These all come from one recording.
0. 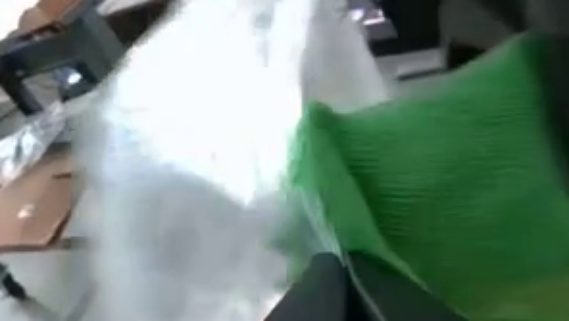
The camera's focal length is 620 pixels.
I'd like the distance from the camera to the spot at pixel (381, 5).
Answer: 8.3 ft
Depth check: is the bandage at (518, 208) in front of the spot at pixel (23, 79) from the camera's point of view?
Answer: Yes
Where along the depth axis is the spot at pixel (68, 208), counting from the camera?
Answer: 6.4 ft
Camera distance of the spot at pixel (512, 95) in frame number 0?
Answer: 0.4 ft
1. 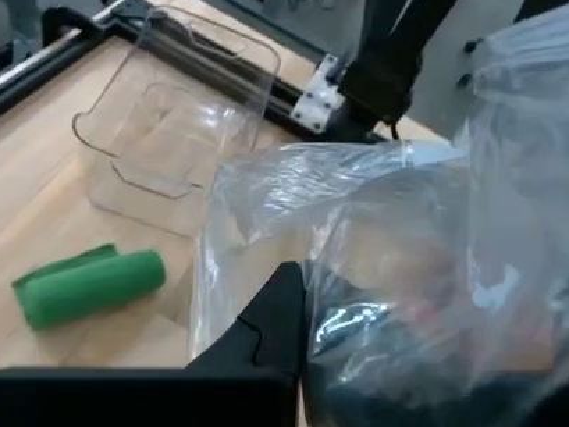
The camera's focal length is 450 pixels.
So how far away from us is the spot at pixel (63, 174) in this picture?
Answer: 1.6 ft
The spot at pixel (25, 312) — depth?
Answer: 1.2 ft
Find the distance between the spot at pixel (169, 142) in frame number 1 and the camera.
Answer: 1.8 ft
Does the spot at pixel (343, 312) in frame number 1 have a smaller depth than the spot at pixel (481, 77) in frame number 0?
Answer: Yes
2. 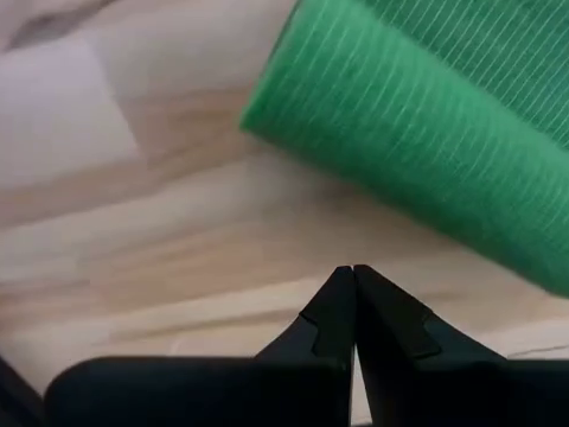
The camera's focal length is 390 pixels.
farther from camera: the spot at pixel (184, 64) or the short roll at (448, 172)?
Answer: The spot at pixel (184, 64)
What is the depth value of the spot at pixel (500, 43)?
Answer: 0.3 ft
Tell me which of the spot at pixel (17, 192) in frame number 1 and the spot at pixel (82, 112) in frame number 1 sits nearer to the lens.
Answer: The spot at pixel (17, 192) in frame number 1
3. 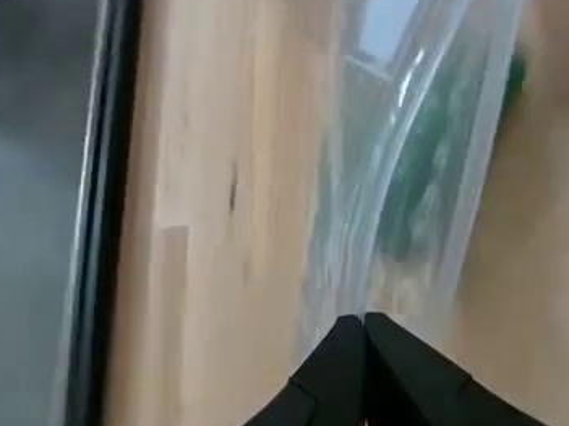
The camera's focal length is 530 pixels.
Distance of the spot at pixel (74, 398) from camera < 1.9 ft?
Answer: Yes
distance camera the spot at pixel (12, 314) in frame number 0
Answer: 8.1 ft
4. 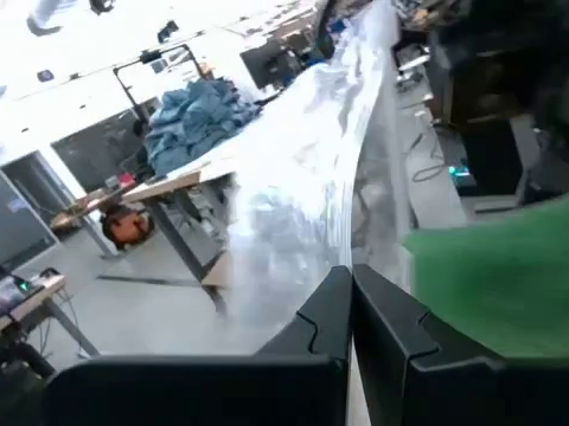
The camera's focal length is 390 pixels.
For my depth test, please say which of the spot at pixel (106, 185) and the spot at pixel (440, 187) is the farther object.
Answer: The spot at pixel (106, 185)
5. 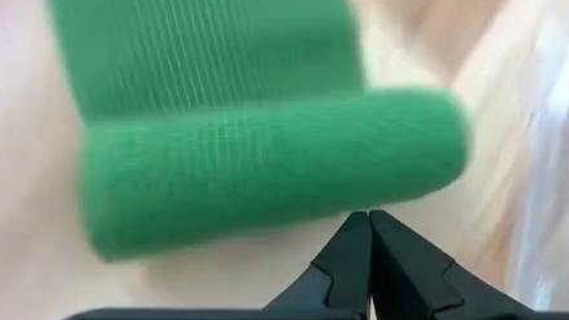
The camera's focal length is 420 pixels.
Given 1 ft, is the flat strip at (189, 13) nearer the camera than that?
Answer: Yes
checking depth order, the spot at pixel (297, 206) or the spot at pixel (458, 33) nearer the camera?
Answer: The spot at pixel (297, 206)
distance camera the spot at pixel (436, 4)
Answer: 0.5 ft
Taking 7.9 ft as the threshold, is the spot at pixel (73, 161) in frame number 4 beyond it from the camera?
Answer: Yes
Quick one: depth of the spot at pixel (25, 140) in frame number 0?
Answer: 7.7 ft
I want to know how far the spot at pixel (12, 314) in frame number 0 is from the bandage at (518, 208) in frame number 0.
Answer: 8.8 ft
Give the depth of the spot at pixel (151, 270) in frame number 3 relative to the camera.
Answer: 1.2 ft
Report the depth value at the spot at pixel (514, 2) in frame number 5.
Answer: 0.6 ft
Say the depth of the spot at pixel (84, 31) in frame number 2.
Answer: 0.3 ft
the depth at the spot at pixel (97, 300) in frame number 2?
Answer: 0.5 ft
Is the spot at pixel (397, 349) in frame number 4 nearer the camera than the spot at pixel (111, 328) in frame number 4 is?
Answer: Yes
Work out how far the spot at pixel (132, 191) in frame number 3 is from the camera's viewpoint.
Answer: 1.2 ft
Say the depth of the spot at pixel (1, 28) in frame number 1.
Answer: 5.4 ft
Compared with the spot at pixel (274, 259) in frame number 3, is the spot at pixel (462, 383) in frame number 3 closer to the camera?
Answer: Yes
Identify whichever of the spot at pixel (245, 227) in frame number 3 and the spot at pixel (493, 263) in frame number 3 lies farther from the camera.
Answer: The spot at pixel (245, 227) in frame number 3
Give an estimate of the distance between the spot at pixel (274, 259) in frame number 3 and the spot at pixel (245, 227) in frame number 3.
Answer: 0.1 ft
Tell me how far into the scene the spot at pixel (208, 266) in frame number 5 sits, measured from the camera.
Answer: 0.5 ft
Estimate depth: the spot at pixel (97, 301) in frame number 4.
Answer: 13.6 ft
